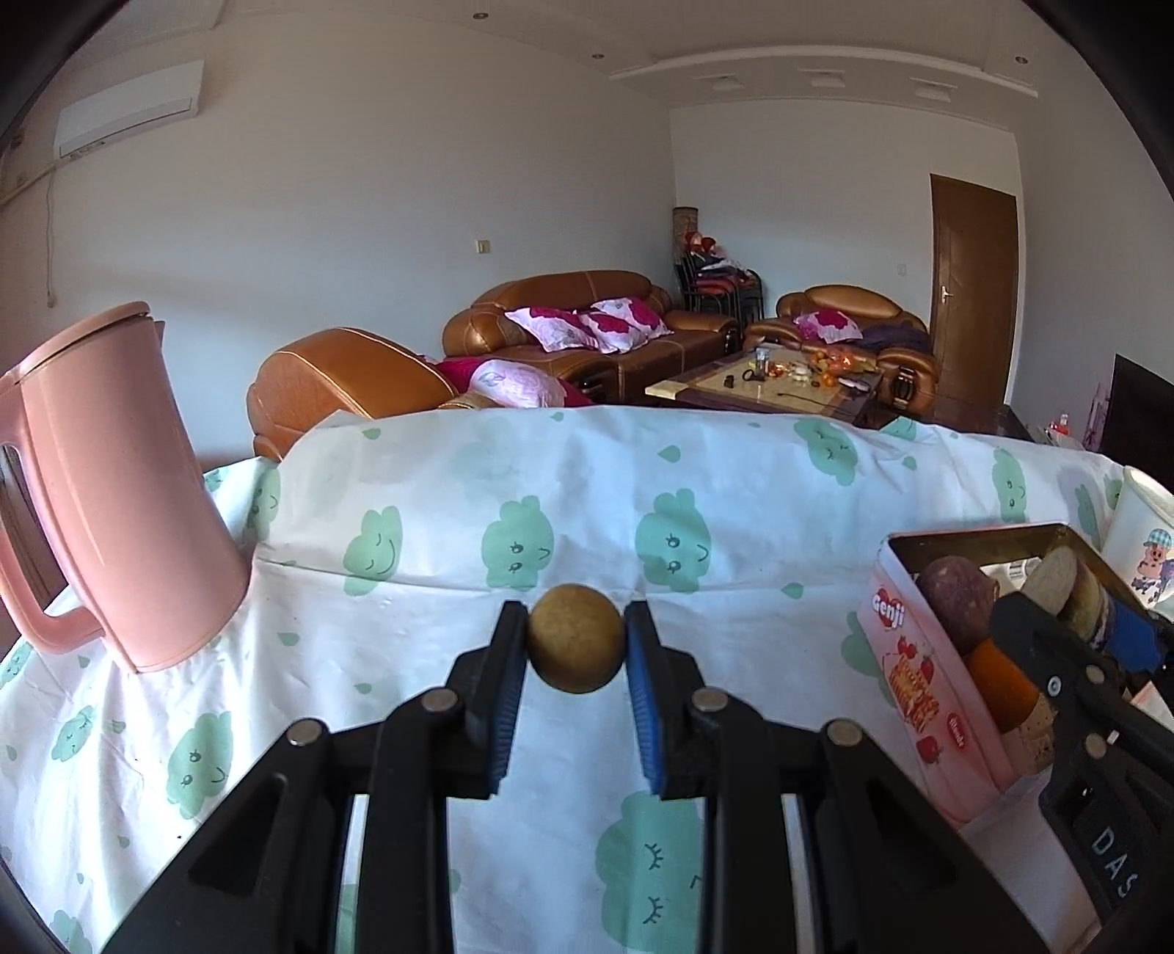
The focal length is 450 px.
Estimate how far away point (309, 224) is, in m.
1.613
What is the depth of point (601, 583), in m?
0.243
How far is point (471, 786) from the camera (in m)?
0.062
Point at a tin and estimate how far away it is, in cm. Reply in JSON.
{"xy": [914, 665], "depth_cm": 14.4}
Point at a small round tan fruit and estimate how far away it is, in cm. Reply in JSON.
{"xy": [575, 648], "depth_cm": 10.3}
